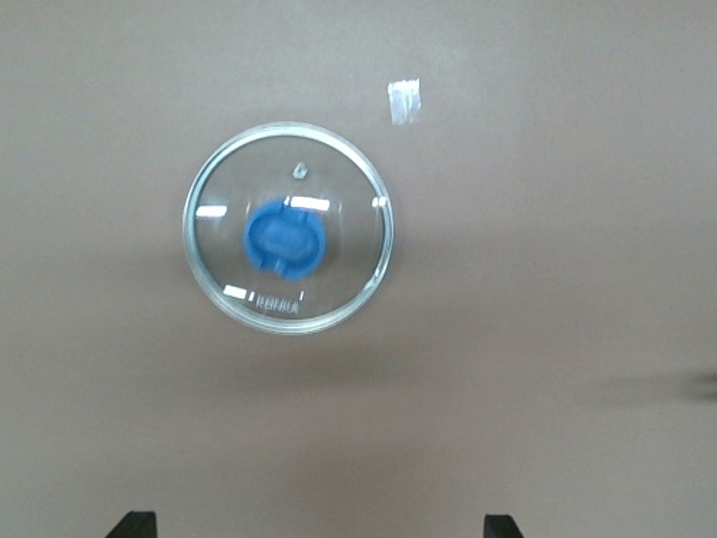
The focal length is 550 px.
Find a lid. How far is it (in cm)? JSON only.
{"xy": [288, 209], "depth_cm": 41.3}
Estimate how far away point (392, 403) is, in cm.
51.2
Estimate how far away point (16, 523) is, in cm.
52.5
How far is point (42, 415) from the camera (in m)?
0.50
